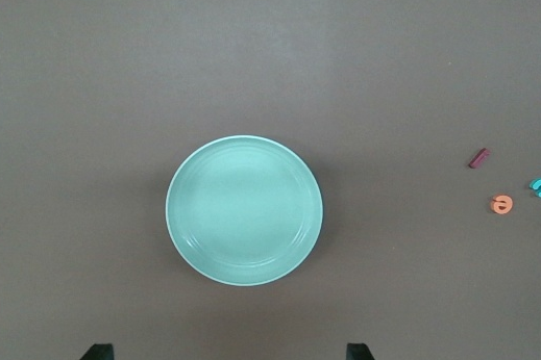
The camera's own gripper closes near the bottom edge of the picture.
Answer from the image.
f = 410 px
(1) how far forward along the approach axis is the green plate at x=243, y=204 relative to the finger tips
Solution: I'd say 0.366 m.
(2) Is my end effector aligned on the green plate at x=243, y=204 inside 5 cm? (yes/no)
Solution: yes
